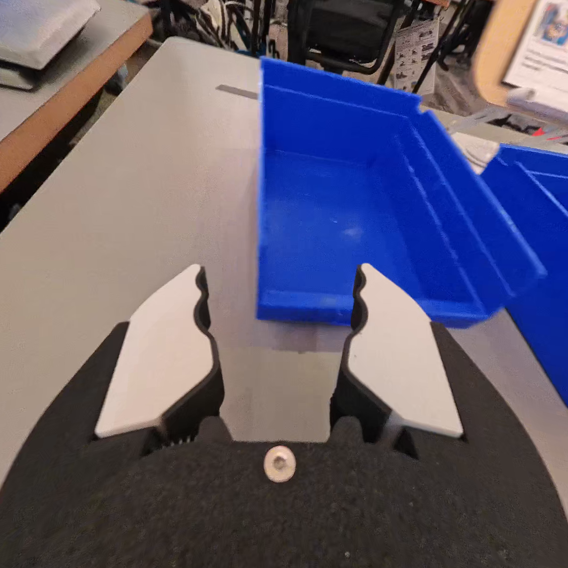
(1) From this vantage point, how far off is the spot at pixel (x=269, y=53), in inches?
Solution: Around 69.1 in.
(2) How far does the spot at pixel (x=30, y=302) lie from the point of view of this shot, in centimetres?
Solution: Around 20.2 cm.
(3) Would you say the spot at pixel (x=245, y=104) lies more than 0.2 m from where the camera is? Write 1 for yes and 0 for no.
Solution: 1
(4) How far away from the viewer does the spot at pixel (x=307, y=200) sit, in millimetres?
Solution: Around 335 mm.
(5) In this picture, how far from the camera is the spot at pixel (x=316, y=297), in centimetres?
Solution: Around 19.9 cm.
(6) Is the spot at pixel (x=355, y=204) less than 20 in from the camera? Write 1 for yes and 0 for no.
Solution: 1
